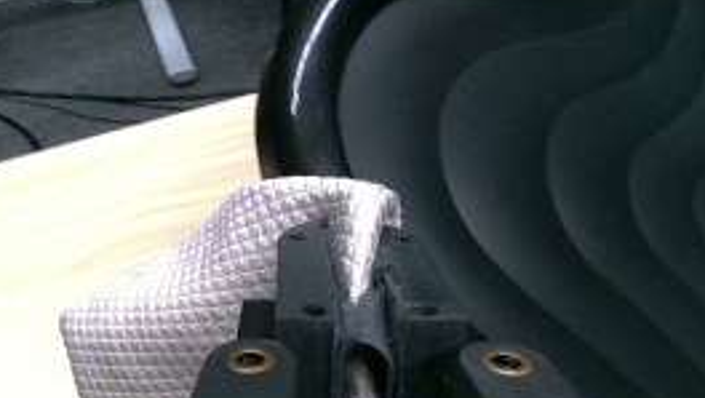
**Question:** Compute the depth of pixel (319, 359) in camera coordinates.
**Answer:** The depth is 0.078 metres.

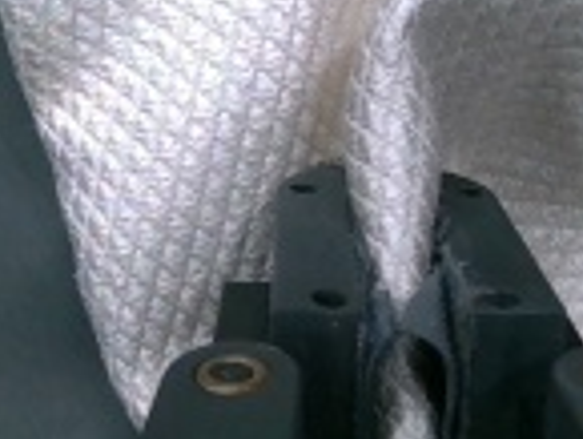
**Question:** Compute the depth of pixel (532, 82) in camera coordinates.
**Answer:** The depth is 0.118 metres.

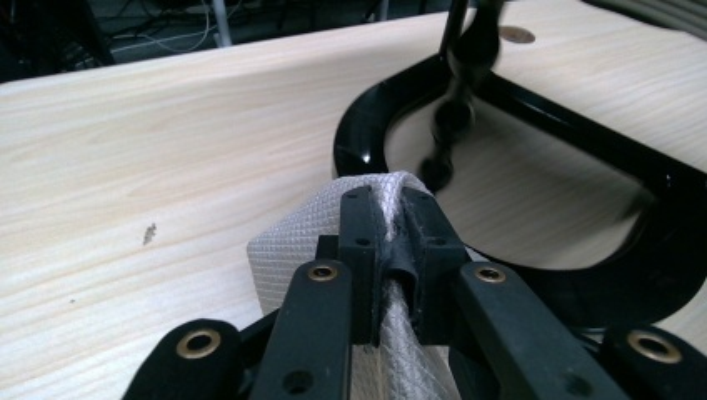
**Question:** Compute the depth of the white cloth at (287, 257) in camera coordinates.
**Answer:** The depth is 0.147 metres.

